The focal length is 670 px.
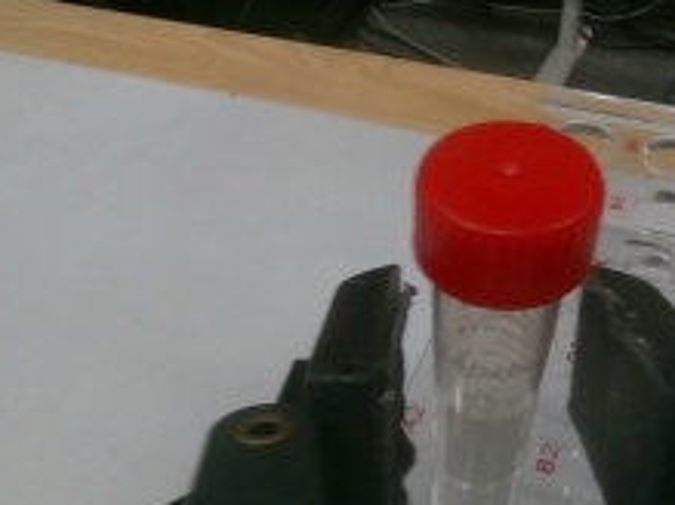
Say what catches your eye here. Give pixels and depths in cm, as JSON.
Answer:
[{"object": "red cap", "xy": [510, 214], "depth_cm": 6.2}]

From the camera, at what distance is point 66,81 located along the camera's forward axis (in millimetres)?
369

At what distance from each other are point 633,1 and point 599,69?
0.389 metres

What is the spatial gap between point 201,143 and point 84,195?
55 millimetres

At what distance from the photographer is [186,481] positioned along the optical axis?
19.1 cm

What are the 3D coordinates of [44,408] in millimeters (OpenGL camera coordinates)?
(-89, -48, -215)

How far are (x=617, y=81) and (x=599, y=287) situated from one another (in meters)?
1.585

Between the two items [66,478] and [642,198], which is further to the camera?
[66,478]

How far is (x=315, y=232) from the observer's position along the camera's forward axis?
10.34 inches

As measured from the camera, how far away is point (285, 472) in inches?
2.53

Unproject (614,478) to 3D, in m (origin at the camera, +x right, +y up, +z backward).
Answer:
(0.034, -0.028, -0.077)

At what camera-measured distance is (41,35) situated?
1.498ft

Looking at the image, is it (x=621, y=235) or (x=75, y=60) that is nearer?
(x=621, y=235)

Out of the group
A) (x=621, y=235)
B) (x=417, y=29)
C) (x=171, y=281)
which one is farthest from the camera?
(x=417, y=29)

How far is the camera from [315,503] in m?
0.060

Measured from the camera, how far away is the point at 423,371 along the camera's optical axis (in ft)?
0.673

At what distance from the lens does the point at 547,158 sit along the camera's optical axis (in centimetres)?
6.0

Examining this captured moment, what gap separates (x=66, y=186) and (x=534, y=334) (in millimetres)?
272
